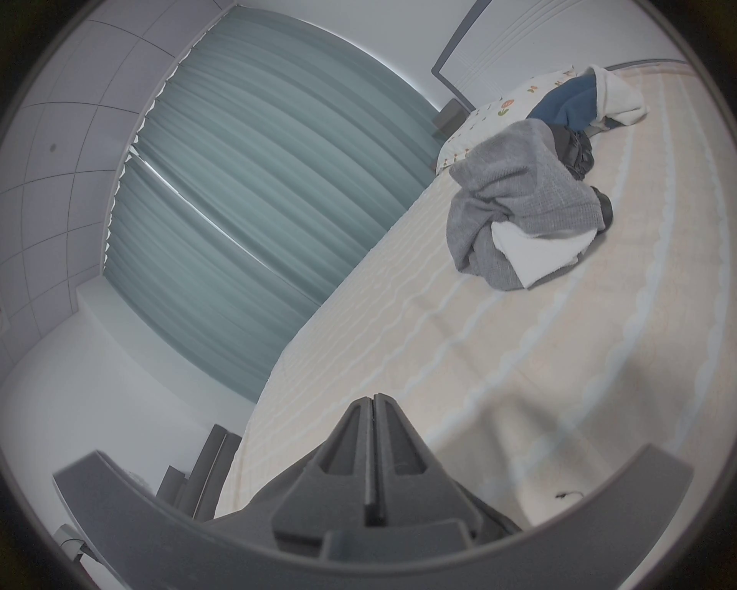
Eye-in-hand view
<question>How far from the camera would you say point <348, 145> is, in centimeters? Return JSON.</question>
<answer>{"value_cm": 115.4}</answer>
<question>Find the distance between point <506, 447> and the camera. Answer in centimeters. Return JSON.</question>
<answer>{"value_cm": 10.9}</answer>
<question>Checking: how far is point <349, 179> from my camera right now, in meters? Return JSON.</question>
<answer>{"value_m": 1.239}</answer>
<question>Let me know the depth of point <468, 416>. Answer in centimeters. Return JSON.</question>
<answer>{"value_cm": 15.3}</answer>
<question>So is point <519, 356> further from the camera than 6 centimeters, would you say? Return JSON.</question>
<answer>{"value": true}</answer>
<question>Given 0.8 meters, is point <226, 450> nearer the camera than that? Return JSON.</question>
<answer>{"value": false}</answer>
